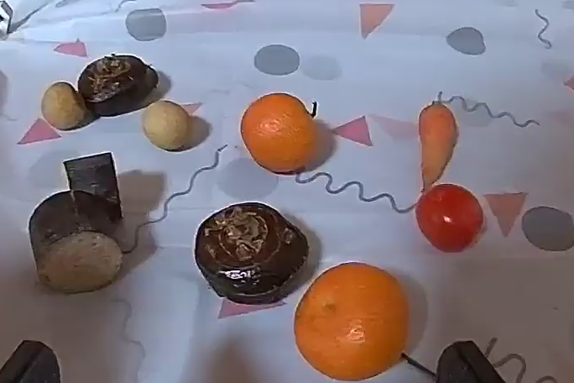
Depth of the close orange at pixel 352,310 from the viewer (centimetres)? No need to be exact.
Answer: around 16 centimetres
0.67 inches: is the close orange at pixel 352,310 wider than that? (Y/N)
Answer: Y
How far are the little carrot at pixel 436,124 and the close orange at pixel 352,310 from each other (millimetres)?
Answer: around 142 millimetres
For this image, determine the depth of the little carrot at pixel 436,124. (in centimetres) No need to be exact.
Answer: around 26 centimetres
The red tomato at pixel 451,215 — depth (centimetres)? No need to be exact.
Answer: around 21 centimetres
